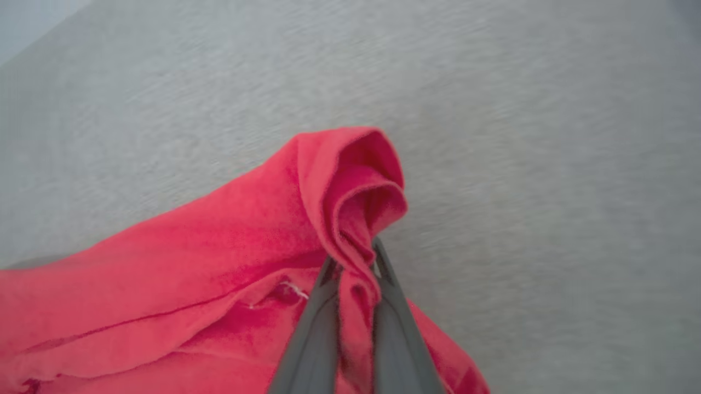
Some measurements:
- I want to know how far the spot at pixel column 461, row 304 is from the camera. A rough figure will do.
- 5 inches.
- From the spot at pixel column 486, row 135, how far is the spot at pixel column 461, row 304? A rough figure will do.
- 3 inches.
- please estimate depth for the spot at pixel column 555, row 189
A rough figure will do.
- 5 inches.
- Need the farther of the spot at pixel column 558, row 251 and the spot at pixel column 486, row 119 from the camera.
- The spot at pixel column 486, row 119.
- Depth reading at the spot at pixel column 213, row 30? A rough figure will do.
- 8 inches.
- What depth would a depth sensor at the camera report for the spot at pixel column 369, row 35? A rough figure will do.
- 7 inches.
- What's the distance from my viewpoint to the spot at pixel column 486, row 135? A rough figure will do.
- 6 inches.
